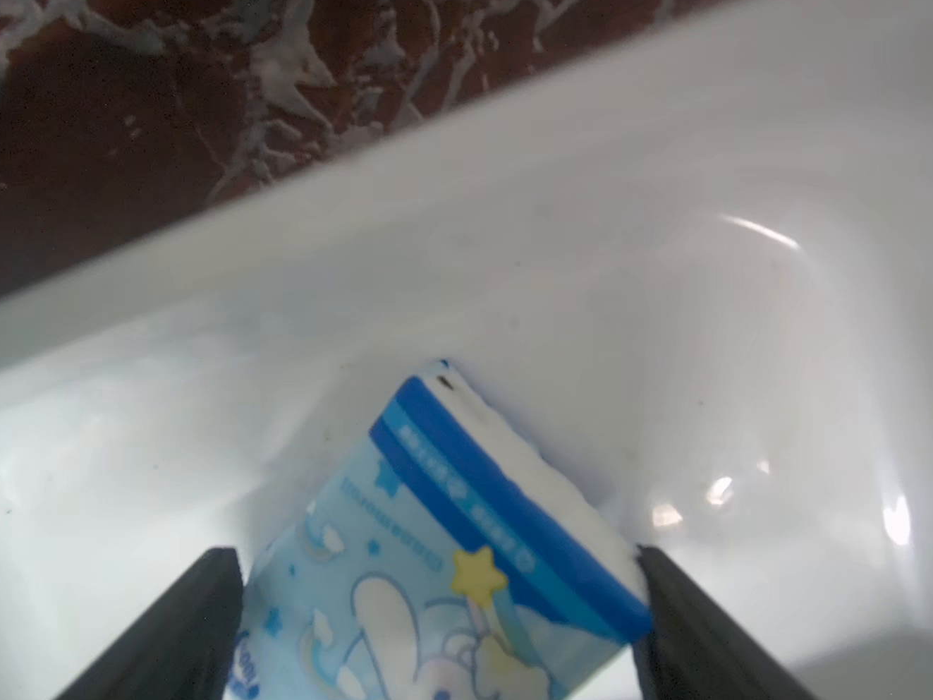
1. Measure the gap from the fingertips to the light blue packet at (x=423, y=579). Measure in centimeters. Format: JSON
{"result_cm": 1.4}
